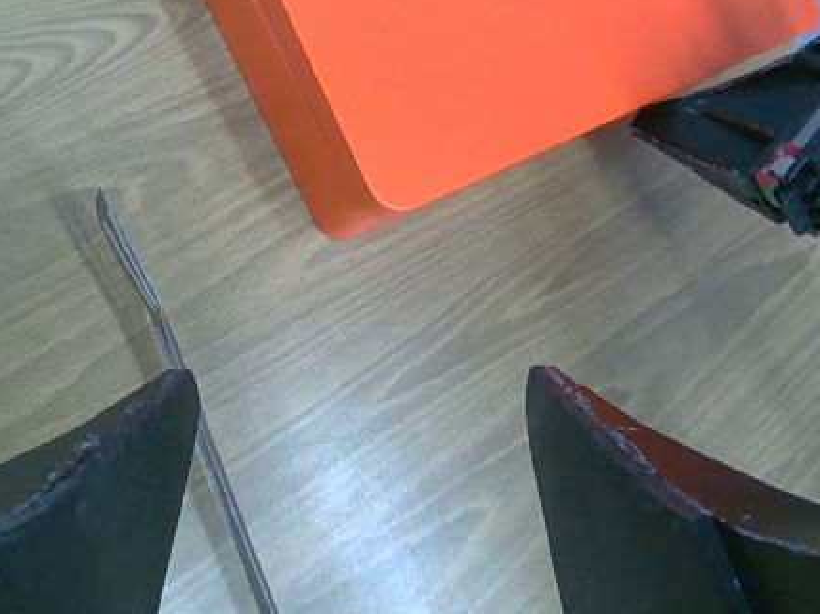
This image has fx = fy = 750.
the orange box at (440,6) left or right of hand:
right
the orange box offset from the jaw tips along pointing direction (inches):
8.7
